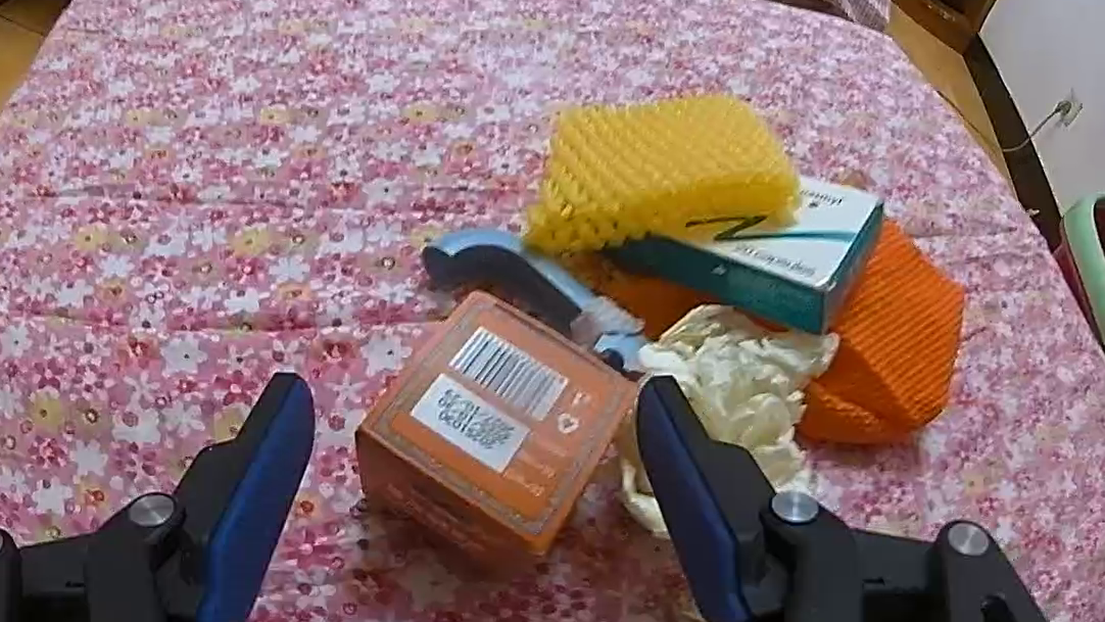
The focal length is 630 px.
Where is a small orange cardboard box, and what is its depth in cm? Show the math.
Location: (498, 421)
Edges: (397, 377), (583, 487)
Size in pixels = sqrt((583 - 397)**2 + (487 - 377)**2) = 216 px
Physical size ~ 4.3 cm
Distance = focal length * physical size / size in pixels = 630 * 4.3 / 216 = 12.5 cm
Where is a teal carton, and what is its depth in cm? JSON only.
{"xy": [782, 269], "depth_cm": 15.6}
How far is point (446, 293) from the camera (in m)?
0.200
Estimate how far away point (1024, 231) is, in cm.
26.7
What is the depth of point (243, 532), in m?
0.075
